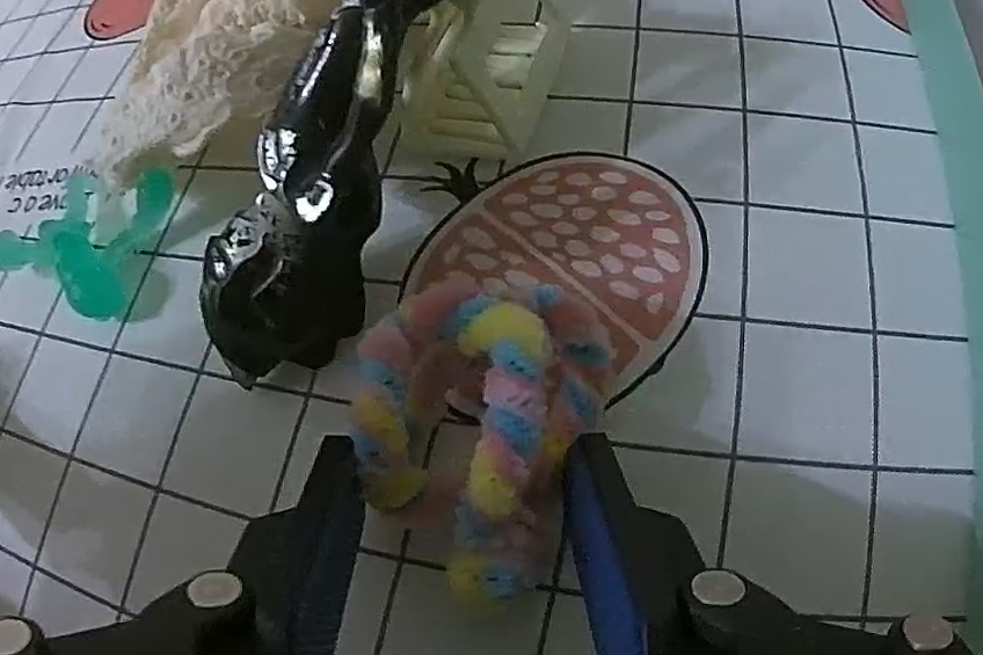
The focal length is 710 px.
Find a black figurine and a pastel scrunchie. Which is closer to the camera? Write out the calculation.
Black figurine: pixel (279, 281), depth ≈ 13.4 cm
Pastel scrunchie: pixel (537, 349), depth ≈ 11.3 cm
Depths: 11.3 < 13.4
Answer: pastel scrunchie
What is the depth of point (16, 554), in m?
0.142
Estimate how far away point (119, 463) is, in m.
0.150
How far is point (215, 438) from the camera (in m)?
0.150
